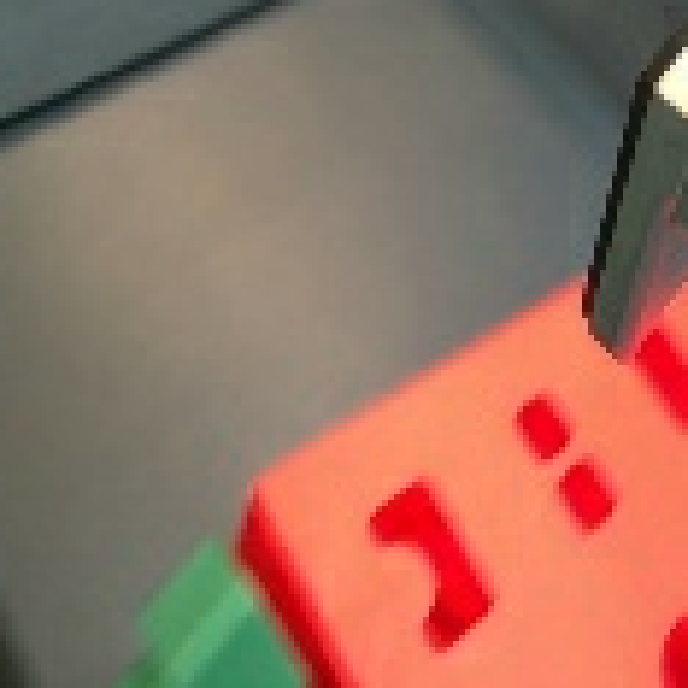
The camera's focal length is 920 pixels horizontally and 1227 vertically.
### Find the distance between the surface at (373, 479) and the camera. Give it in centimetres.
32.1 centimetres

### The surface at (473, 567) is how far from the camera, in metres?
0.316 metres

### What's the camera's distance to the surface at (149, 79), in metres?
0.455 metres

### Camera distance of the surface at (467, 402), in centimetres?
34.7 centimetres

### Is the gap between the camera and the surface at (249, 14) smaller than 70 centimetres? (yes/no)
yes

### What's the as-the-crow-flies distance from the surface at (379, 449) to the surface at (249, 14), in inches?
9.7 inches

